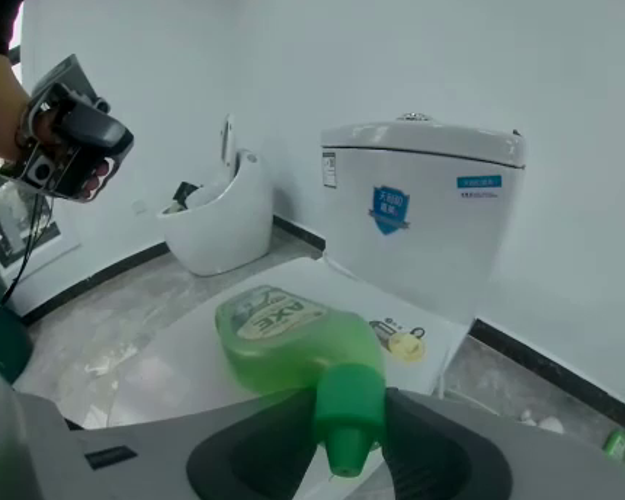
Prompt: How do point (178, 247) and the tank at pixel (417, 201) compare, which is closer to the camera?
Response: That's the tank at pixel (417, 201).

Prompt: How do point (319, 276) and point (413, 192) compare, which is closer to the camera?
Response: That's point (413, 192).

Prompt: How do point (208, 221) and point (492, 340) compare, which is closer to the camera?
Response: That's point (492, 340).

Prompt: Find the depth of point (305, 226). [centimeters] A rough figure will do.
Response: 151cm.

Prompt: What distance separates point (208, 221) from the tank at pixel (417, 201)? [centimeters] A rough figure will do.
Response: Straight line: 117cm.

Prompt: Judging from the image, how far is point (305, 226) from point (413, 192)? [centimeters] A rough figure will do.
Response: Around 123cm.

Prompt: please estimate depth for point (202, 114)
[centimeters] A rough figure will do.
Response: Roughly 161cm.

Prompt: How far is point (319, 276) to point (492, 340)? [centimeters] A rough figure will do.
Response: approx 75cm

